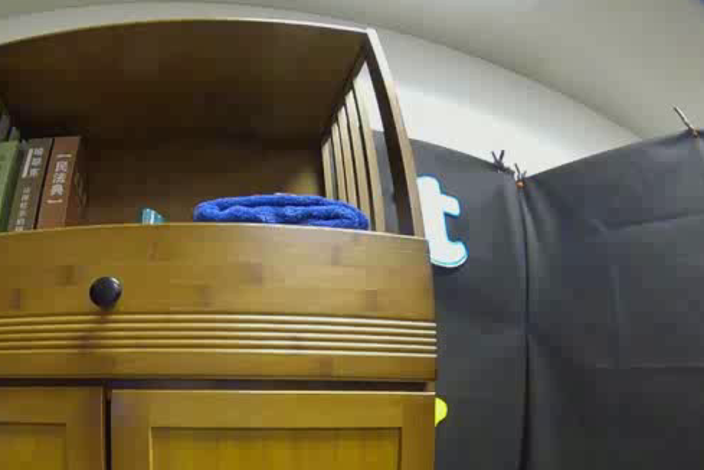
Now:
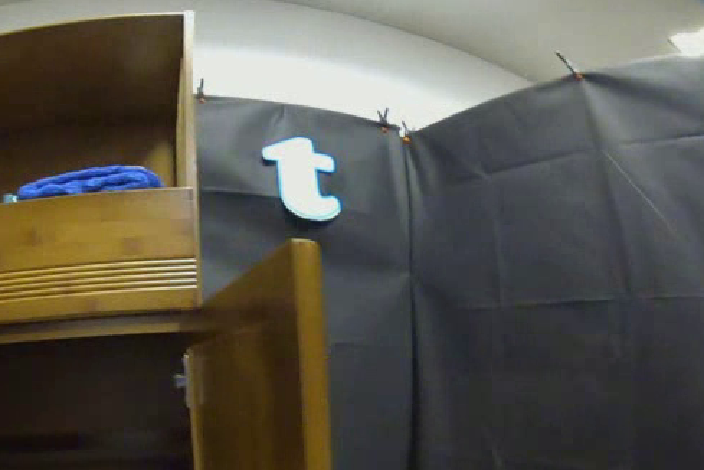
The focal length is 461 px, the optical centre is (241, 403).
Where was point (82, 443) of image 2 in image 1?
hidden
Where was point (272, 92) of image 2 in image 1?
hidden
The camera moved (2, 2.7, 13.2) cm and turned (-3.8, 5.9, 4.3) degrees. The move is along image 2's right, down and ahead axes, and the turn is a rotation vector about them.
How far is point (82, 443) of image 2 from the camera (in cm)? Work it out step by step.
In image 1: hidden, so can't triangulate
Depth by eye ≈ 82.5 cm
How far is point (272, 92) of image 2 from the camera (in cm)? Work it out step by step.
In image 1: hidden, so can't triangulate
Depth by eye ≈ 103.5 cm
